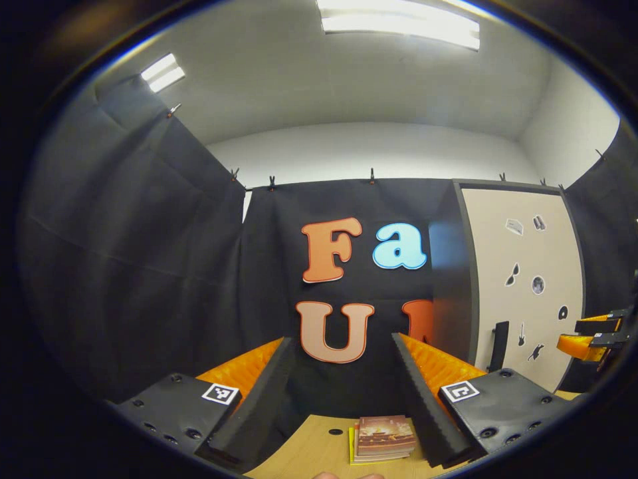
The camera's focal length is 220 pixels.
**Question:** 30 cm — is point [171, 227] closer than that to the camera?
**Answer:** No.

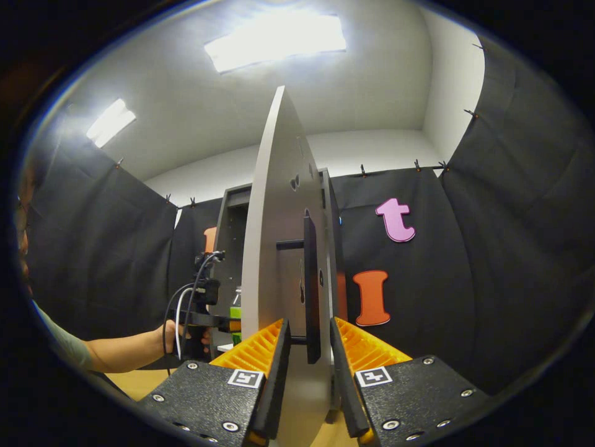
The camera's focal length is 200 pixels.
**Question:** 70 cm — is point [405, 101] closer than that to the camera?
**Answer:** No.

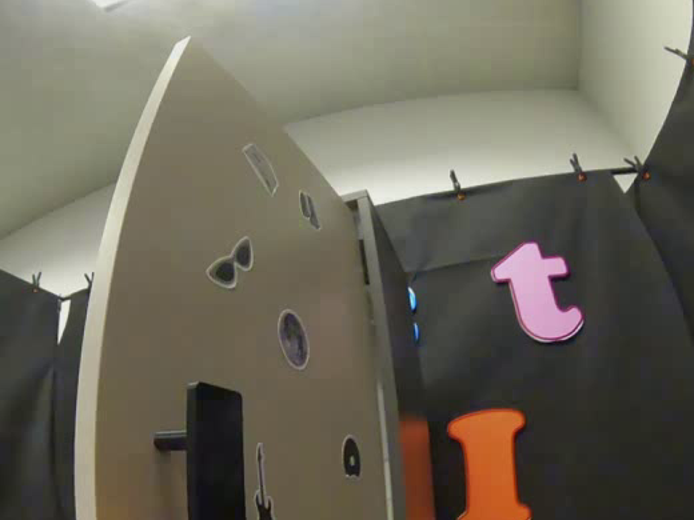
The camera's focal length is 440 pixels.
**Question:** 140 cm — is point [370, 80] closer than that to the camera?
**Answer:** No.

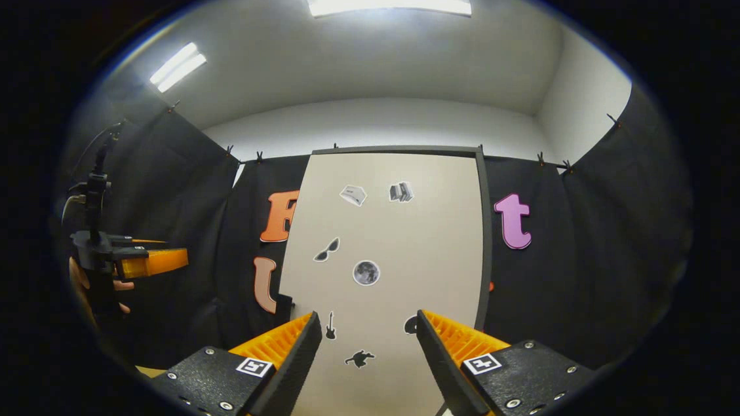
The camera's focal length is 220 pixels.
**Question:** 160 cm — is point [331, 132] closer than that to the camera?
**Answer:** No.

